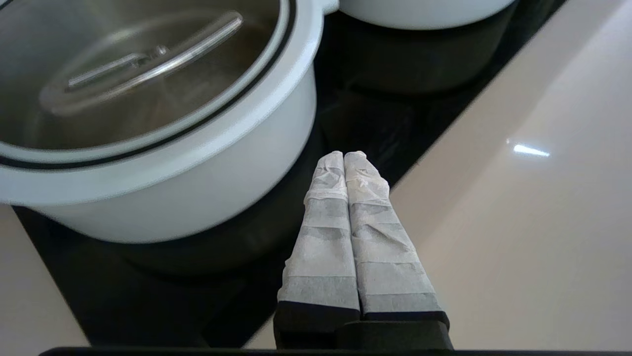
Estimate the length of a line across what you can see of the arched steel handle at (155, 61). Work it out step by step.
True size ≈ 23.4 cm
Opposite edges: (43, 107), (239, 27)
Apparent size = √((239 − 43)² + (107 − 27)²) = 212 px
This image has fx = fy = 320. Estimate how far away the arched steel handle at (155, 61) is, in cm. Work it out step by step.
Depth = focal length × true size / apparent size = 320 × 23.4 / 212 = 35.3 cm
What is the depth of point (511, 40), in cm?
41.6
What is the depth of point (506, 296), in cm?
26.1
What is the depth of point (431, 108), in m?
0.368
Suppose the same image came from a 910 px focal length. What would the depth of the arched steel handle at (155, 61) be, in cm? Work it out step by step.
Depth = focal length × true size / apparent size = 910 × 23.4 / 212 = 100.4 cm
